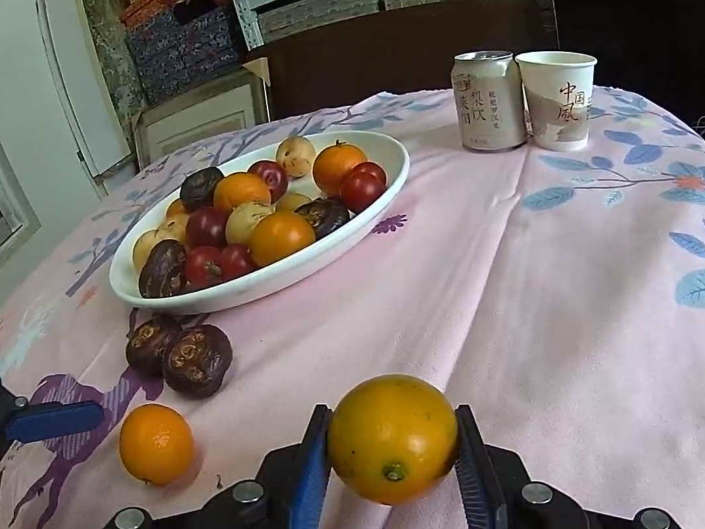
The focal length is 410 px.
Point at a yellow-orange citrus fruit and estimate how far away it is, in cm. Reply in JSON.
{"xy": [391, 447], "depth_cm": 9.4}
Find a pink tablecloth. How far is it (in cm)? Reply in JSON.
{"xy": [621, 287], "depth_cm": 17.4}
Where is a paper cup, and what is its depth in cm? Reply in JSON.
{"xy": [556, 100], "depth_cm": 28.2}
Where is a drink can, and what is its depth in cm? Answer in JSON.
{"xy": [487, 102], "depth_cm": 30.8}
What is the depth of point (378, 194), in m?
0.257
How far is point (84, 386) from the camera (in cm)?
22.1
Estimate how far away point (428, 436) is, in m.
0.097
